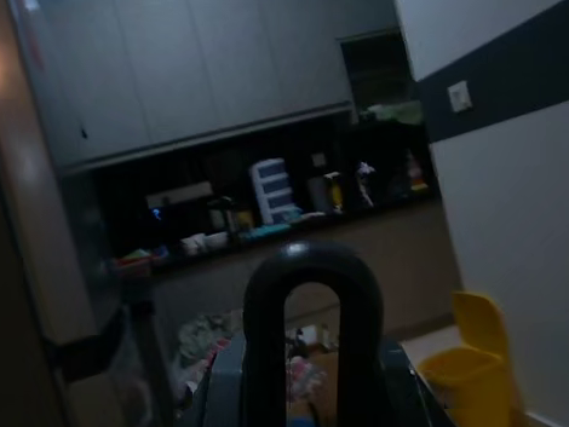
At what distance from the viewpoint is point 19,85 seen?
518 millimetres

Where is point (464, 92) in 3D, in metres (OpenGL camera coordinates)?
(0.505, 0.342, -1.426)

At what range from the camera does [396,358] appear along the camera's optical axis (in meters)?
0.09

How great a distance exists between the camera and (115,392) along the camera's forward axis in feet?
1.72

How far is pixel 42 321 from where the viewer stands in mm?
505

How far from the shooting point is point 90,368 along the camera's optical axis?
51.6 centimetres

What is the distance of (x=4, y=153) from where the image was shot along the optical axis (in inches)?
19.86

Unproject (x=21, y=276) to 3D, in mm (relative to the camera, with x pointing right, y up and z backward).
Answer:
(-283, -67, -505)

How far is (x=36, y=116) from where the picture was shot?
523 millimetres

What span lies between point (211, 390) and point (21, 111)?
21.06 inches

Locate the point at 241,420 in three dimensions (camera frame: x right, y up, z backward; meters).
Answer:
(-0.007, -0.031, -0.072)

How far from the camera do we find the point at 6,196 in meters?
0.50

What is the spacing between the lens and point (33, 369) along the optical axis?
1.639ft
